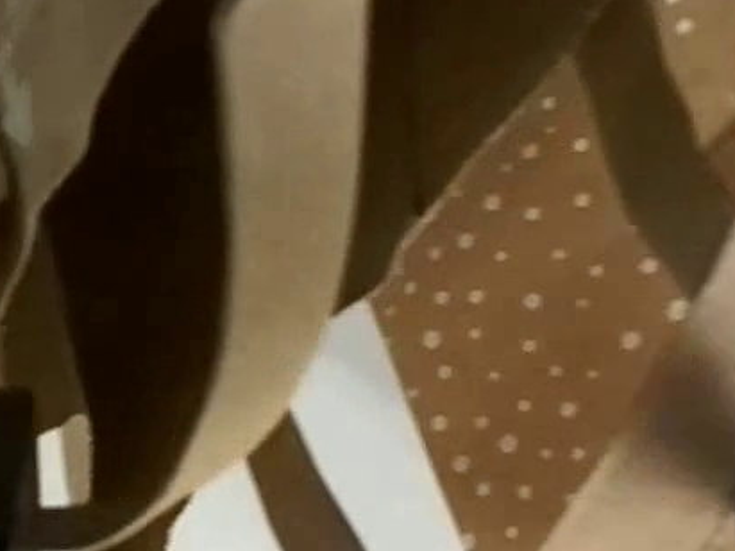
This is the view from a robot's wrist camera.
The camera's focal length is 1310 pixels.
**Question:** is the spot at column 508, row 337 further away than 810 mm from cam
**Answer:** nope

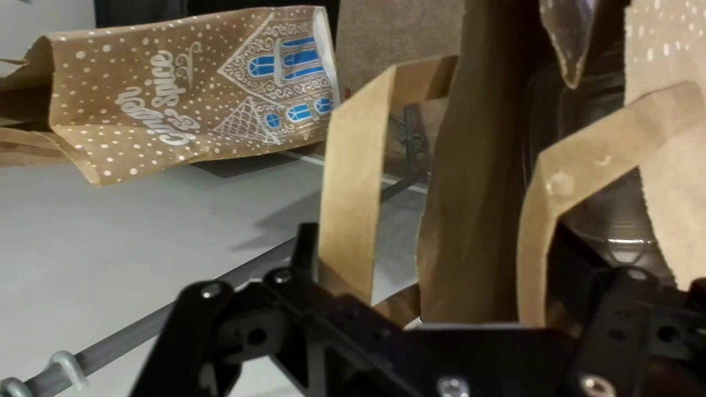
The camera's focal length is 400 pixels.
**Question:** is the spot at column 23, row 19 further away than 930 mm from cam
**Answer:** yep

